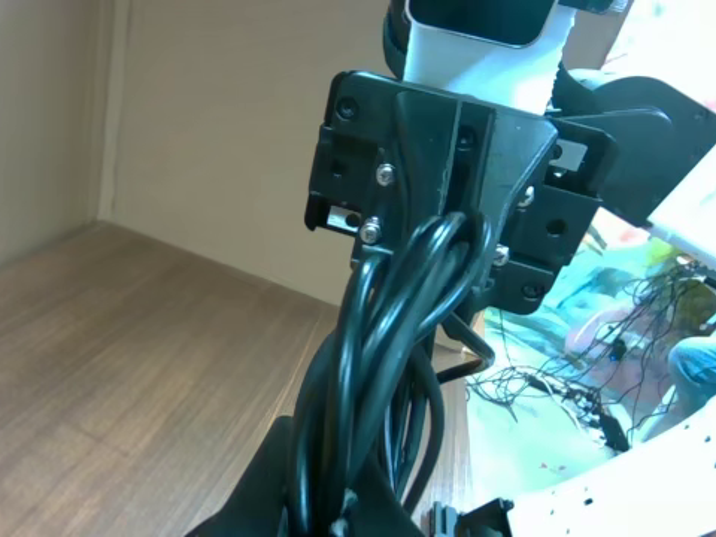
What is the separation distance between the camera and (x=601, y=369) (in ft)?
8.431

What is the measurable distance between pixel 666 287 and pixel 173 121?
7.606 feet

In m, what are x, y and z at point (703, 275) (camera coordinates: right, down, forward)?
(1.456, 0.028, 2.153)

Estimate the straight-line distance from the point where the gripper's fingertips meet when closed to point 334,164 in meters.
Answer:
0.113

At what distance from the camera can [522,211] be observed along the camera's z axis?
7.23 inches

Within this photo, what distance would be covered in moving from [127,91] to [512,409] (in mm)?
2076

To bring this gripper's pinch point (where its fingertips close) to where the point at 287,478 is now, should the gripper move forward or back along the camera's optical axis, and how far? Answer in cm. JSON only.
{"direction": "back", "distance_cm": 2.7}

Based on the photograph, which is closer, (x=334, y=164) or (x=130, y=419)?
(x=334, y=164)

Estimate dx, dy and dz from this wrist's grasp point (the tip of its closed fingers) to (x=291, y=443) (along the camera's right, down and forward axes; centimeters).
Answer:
(-0.1, -0.7, -2.1)

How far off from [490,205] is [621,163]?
13.6 cm

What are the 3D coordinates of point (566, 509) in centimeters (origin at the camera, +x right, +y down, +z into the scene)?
(15.8, 18.4, 37.9)

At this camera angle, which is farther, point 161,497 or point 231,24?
point 231,24

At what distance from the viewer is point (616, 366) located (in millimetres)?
2516

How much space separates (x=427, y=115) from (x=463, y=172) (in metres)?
0.020

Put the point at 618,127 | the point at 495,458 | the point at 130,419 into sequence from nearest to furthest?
the point at 618,127
the point at 130,419
the point at 495,458

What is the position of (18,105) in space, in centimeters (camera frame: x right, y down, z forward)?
(-51.0, -24.6, 68.1)

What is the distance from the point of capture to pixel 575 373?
259.8 centimetres

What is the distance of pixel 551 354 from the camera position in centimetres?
262.8

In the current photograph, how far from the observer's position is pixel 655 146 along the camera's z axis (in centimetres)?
23.0

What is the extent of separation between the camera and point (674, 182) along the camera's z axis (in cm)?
24.3

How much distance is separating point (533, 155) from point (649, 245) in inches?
99.10

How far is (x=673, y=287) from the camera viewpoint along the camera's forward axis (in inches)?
90.10

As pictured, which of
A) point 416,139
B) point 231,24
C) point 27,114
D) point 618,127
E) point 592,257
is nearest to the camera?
point 416,139

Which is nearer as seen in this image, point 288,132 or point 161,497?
point 161,497

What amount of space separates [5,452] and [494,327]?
8.093 feet

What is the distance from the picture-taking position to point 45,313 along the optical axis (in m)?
0.682

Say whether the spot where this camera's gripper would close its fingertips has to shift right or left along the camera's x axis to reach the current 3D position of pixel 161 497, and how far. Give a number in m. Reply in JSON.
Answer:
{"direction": "left", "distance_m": 0.203}
